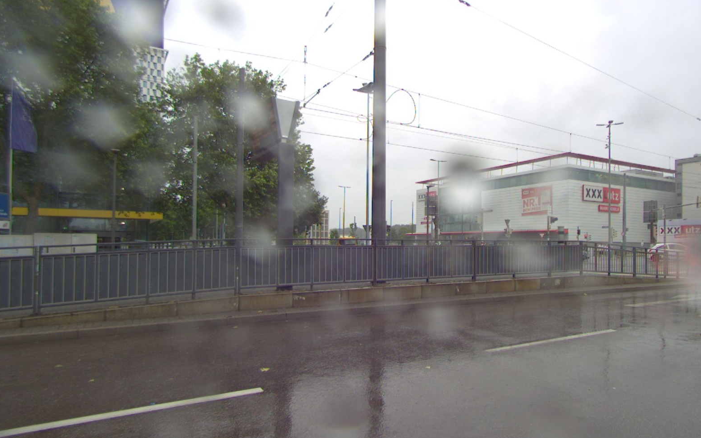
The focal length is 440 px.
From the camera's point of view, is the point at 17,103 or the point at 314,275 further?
the point at 17,103

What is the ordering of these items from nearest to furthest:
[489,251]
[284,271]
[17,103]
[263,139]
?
1. [284,271]
2. [263,139]
3. [489,251]
4. [17,103]

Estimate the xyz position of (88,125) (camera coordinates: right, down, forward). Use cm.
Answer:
(-1728, -594, 3015)

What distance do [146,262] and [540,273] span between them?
951cm

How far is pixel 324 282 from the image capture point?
342 inches

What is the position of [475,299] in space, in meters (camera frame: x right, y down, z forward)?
(2.82, 1.75, 9.84)

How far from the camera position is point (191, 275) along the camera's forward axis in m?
7.56

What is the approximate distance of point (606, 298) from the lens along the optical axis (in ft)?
42.8

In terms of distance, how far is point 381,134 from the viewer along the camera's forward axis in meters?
9.91

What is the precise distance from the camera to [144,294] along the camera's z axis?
24.3 ft

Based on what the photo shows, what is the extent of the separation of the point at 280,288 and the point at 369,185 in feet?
9.80

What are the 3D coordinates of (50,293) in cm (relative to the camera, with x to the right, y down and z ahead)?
(-435, 104, 657)

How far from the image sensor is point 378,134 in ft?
32.5

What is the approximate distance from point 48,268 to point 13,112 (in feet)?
94.0

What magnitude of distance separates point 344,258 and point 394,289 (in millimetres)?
1326

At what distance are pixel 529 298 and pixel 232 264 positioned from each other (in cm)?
697

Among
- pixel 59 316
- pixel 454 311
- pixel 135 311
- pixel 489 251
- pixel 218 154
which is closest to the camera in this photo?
pixel 59 316

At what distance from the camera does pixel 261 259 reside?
8105mm

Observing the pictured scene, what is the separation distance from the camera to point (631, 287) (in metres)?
12.5

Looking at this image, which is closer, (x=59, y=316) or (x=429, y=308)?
(x=59, y=316)

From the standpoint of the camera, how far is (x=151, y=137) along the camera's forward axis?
38.4 metres

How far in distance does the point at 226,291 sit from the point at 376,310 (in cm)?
278
